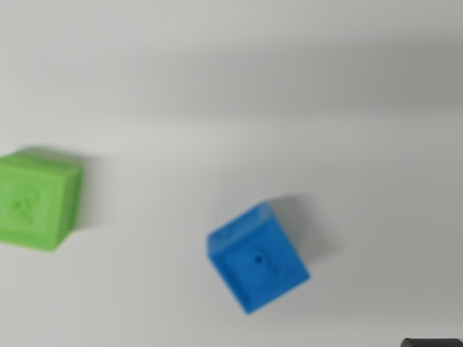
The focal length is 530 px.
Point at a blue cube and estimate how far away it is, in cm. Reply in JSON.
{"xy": [250, 251], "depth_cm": 37.1}
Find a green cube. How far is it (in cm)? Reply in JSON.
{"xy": [28, 191], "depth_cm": 36.8}
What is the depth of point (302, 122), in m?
0.399
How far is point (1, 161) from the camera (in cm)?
37.3
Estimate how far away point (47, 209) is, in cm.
37.1
